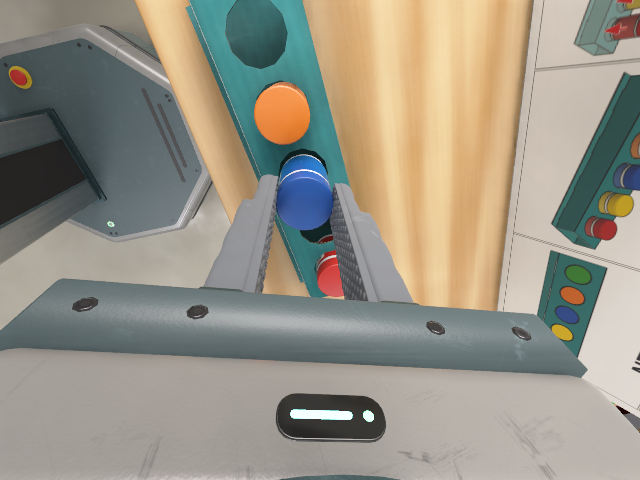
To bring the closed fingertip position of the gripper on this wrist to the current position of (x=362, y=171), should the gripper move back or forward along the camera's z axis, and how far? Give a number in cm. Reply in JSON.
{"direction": "forward", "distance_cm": 7.9}

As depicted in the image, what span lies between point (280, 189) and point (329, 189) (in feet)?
0.100

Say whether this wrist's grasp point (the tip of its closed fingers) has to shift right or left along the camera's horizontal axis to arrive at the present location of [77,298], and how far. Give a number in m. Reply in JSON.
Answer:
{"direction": "left", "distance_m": 0.044}

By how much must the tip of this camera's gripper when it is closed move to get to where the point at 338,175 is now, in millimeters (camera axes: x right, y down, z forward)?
(26, -23, 43)

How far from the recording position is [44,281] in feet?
4.345

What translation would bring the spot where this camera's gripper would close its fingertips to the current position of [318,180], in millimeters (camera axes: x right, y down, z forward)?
(10, -7, -21)

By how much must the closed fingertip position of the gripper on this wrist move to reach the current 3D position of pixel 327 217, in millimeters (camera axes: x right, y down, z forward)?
(15, 15, -8)

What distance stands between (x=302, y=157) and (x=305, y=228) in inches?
2.27

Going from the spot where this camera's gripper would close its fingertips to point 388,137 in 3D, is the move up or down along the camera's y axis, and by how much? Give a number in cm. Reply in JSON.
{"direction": "up", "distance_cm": 6.2}

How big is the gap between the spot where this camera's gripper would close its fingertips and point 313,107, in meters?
0.069

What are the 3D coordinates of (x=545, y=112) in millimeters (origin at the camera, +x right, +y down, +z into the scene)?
(183, -104, 247)

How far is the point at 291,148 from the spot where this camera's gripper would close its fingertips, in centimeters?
5.2

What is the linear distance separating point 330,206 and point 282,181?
3.5cm

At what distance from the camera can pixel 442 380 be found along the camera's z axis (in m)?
0.063

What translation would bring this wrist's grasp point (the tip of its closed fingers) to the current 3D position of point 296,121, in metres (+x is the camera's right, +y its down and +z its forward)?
(-0.005, -0.050, -0.002)

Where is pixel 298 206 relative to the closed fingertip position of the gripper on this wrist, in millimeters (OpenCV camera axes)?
(-3, 8, -13)

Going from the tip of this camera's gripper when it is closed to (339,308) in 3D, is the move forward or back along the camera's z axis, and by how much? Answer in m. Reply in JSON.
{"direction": "back", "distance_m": 0.127}

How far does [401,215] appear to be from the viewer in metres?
0.311

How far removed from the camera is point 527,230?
302 millimetres

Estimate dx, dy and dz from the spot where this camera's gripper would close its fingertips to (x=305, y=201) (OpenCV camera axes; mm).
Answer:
(1, 5, -15)
